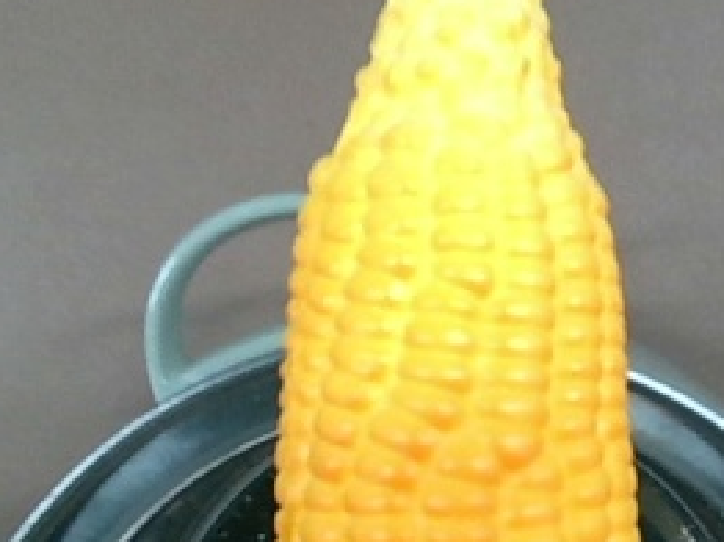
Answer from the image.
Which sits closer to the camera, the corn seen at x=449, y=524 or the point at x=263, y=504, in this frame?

The corn seen at x=449, y=524

